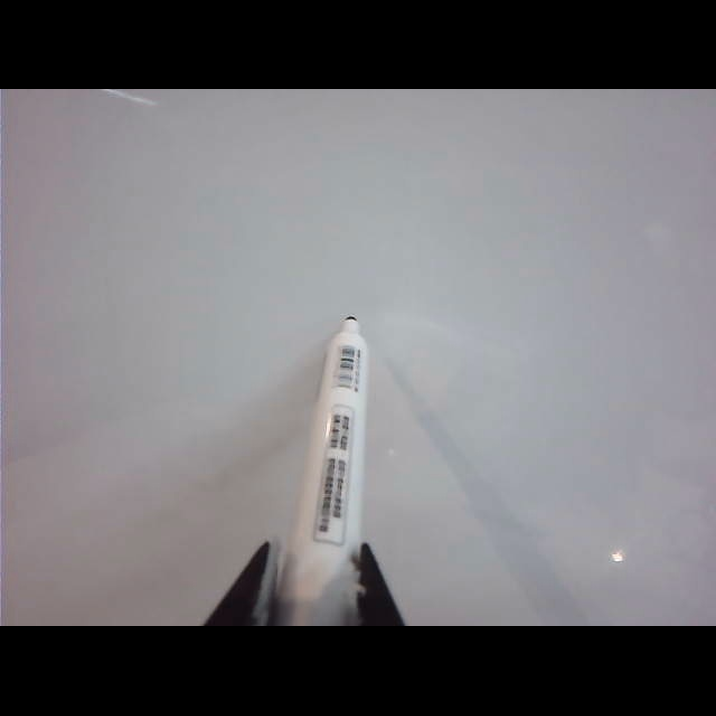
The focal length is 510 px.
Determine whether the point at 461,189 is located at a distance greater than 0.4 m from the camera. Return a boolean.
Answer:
false
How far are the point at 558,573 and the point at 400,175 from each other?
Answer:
0.160 m
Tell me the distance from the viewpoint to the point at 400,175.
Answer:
0.195 m
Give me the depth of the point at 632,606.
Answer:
0.180 m
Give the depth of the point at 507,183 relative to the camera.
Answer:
0.183 m
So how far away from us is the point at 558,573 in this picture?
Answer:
0.188 m
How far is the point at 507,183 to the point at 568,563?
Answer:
0.139 m
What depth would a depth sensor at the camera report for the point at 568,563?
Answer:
0.187 m
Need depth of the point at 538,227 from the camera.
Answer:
0.181 m
